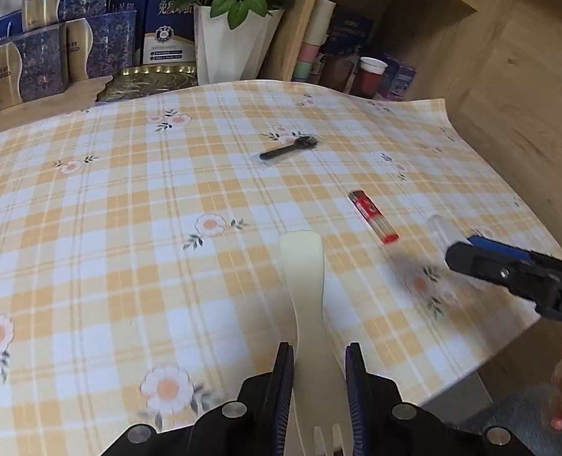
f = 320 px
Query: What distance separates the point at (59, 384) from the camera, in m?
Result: 0.174m
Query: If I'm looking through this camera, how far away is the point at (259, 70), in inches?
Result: 24.0in
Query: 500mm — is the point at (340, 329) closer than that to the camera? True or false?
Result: true
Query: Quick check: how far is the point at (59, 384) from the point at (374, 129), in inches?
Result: 23.3in
